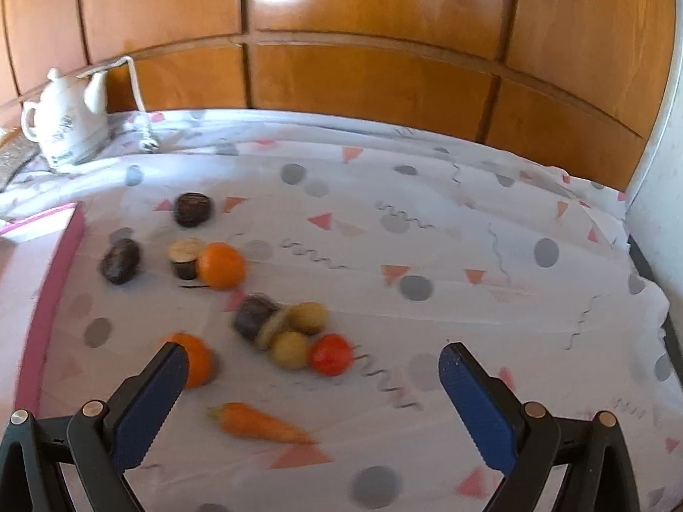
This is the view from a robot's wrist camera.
- Suppose a light puff of air blows the red fruit at (332, 351) slightly toward the camera's right. Do the red fruit at (332, 351) and the white kettle at (71, 119) end up further apart or closer together?
- Further apart
- Ranking the objects by how close they appear to the image's bottom edge, closest first, does the carrot at (238, 418) rank above the white kettle at (71, 119)?
- Yes
- If someone said the carrot at (238, 418) is farther from the camera than the white kettle at (71, 119), would they be wrong or right?
- Wrong
- Tapping the white kettle at (71, 119) on its left side as the camera sees it: will that move the white kettle at (71, 119) away from the red fruit at (332, 351)?
- No
- Is `depth(the white kettle at (71, 119)) - depth(the carrot at (238, 418))` positive or negative?
- Positive
